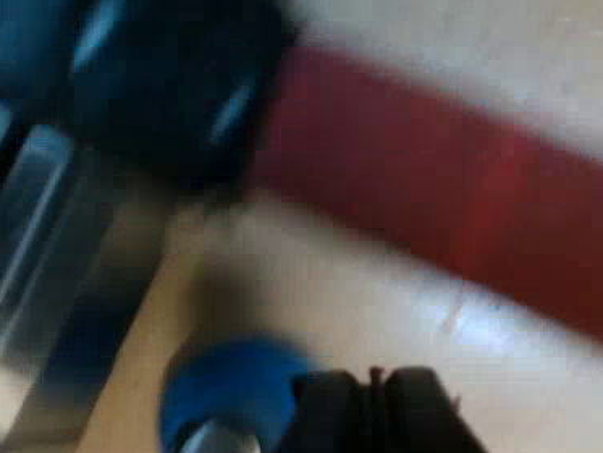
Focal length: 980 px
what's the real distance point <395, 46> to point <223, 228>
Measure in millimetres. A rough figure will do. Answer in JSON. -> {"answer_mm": 74}
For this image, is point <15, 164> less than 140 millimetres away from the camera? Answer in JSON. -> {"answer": false}
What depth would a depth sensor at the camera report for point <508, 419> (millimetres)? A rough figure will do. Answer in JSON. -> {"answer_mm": 284}
